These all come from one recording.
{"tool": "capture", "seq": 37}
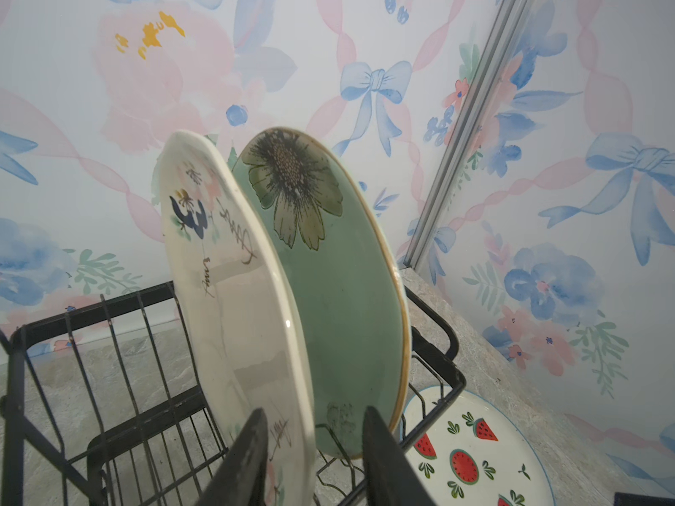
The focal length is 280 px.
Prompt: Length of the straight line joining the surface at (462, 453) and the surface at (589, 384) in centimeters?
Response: 29.2 centimetres

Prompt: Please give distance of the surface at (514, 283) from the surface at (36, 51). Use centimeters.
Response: 79.7 centimetres

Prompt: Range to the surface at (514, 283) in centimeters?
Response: 61.9 centimetres

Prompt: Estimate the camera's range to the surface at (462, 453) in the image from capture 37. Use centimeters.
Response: 42.0 centimetres

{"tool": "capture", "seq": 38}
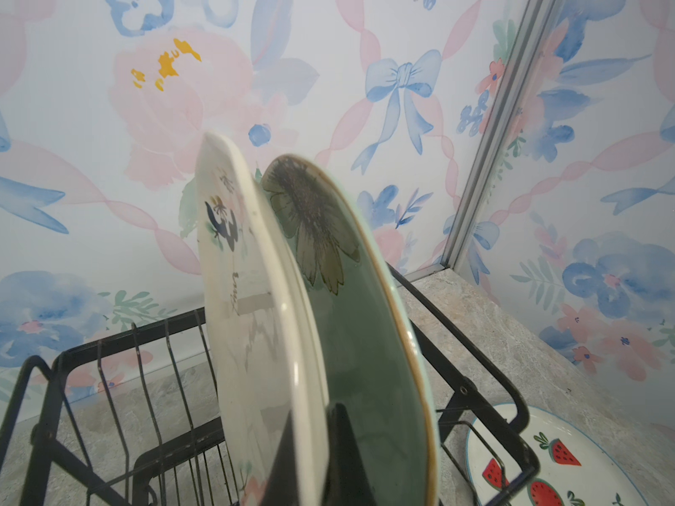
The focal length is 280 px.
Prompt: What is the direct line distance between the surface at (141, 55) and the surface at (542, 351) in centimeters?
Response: 73.8 centimetres

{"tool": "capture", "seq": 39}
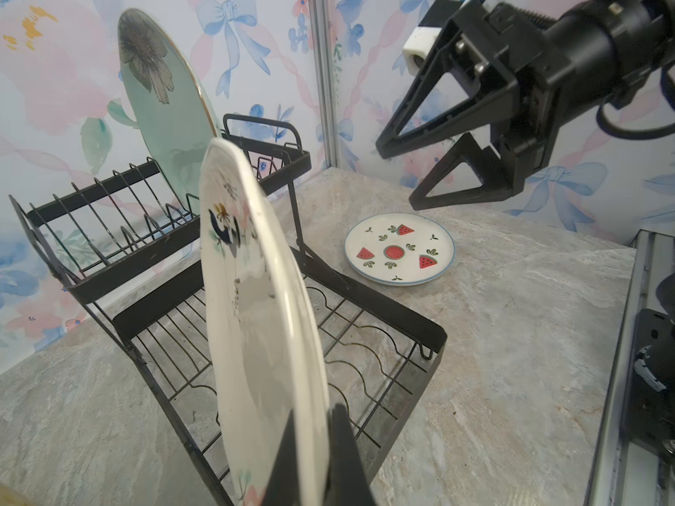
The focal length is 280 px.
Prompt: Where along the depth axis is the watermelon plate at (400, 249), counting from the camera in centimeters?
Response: 57.1 centimetres

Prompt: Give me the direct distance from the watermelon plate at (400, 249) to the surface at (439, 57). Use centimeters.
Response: 40.8 centimetres

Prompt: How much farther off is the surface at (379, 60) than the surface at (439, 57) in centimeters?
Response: 52.1 centimetres

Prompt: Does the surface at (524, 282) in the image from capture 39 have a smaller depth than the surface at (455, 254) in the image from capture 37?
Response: Yes

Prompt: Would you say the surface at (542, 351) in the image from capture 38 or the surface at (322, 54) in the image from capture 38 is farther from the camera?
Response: The surface at (542, 351) in the image from capture 38

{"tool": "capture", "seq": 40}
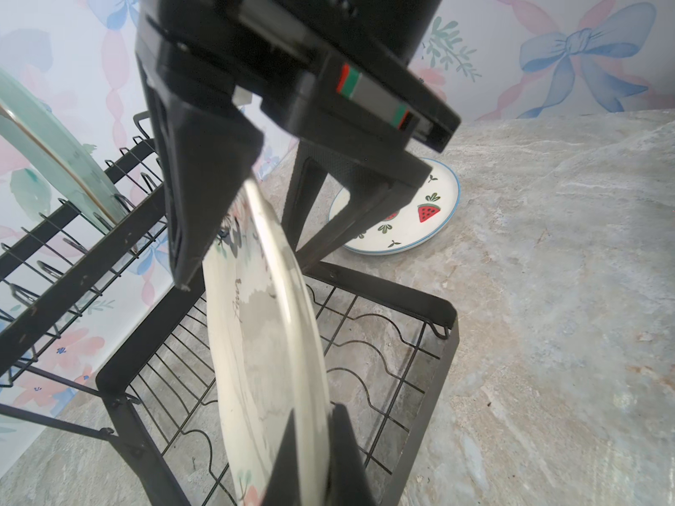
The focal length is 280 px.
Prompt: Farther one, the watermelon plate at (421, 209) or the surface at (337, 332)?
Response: The watermelon plate at (421, 209)

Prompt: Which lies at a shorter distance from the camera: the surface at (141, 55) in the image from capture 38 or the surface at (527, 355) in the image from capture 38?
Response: The surface at (141, 55) in the image from capture 38

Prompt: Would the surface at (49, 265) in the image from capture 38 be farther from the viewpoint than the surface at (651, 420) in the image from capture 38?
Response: No

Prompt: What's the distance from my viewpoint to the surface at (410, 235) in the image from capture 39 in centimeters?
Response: 60.1 centimetres

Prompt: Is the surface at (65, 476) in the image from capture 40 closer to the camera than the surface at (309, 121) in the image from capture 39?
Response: Yes

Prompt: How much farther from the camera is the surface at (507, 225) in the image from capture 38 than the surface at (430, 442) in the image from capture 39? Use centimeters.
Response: 31.3 centimetres

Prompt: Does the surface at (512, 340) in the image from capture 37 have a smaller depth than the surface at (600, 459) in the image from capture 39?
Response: No

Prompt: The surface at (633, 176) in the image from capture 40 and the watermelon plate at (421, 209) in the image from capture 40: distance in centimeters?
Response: 23.7 centimetres

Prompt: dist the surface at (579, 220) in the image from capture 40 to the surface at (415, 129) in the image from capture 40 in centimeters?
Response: 36.0 centimetres

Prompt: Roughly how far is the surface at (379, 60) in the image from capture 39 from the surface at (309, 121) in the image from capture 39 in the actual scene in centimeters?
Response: 23.8 centimetres

